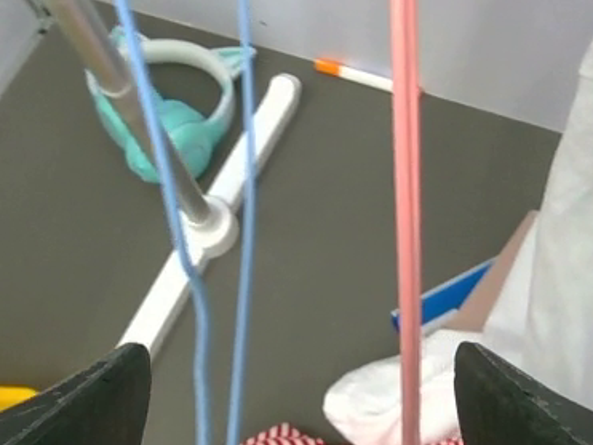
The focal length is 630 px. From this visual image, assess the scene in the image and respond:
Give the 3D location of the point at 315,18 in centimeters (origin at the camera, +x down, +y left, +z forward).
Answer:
(-20.8, -2.0, 65.8)

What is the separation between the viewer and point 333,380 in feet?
1.822

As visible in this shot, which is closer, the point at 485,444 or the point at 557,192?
the point at 485,444

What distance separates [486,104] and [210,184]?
297 millimetres

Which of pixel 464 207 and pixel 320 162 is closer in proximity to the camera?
pixel 464 207

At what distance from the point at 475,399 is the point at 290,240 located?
0.500 m

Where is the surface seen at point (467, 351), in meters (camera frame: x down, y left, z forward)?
(0.029, -0.038, 0.137)

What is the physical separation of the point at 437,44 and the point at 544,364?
0.383 meters

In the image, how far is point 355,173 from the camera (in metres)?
0.645

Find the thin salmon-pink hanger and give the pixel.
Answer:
(405, 202)

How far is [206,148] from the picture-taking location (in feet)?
2.129

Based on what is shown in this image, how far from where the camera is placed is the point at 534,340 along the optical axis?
0.322 meters

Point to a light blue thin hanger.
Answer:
(248, 122)

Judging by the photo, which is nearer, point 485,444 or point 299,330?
point 485,444

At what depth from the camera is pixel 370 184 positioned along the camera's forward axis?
63.6 cm

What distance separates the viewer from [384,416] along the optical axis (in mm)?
488

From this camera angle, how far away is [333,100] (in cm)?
69.0

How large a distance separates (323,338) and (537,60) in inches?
12.49

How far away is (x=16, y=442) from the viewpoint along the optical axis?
0.085 metres
